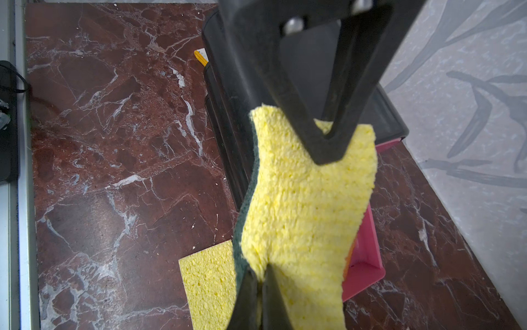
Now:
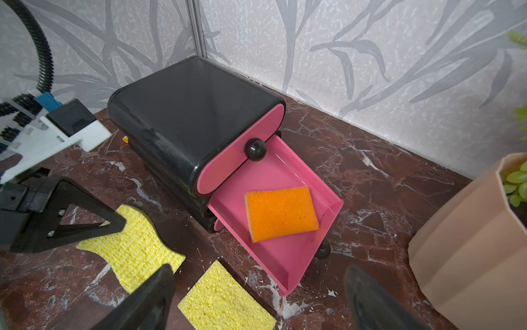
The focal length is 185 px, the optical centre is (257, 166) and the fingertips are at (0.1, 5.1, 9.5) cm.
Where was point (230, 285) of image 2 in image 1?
[232, 272]
